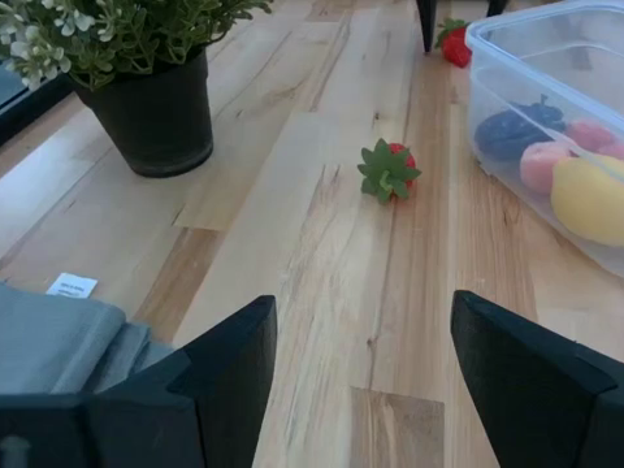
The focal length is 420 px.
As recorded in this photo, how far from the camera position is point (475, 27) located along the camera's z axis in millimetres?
244

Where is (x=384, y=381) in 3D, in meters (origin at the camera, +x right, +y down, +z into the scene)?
(0.032, 0.066, 0.186)

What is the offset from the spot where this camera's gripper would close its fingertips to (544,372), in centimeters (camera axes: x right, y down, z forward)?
(2.4, 0.2, -4.3)

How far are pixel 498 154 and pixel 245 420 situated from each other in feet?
0.787

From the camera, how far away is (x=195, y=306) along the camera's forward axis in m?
0.223

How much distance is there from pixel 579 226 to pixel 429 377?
117 millimetres

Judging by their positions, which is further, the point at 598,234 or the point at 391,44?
the point at 391,44

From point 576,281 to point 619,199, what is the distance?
4.9cm

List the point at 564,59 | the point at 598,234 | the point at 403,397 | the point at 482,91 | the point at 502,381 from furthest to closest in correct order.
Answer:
1. the point at 564,59
2. the point at 482,91
3. the point at 598,234
4. the point at 403,397
5. the point at 502,381

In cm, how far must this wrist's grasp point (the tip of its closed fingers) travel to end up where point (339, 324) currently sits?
10.3

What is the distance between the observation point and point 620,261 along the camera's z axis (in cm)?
20.8

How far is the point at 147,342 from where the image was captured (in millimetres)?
199

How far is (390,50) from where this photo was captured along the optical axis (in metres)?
0.442

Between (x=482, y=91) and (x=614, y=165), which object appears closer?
(x=614, y=165)

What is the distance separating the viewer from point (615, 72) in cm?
27.3

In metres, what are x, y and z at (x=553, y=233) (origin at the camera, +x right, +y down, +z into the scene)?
(0.141, 0.000, 0.242)

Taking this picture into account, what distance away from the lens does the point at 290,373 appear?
19.2 centimetres

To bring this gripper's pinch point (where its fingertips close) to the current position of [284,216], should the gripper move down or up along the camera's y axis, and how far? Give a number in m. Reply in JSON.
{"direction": "up", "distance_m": 0.031}

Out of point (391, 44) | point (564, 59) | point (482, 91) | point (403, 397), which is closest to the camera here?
point (403, 397)

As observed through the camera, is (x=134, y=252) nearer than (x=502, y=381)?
No

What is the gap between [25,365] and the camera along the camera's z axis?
0.590ft

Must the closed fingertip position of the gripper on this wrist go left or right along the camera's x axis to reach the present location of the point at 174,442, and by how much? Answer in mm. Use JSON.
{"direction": "left", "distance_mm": 30}

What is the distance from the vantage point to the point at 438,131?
0.325 m

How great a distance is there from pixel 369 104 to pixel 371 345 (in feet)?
0.761

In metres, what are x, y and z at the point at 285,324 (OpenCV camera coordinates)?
(-0.013, 0.045, 0.211)

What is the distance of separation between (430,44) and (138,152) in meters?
0.296

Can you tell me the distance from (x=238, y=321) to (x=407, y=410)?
0.119 m
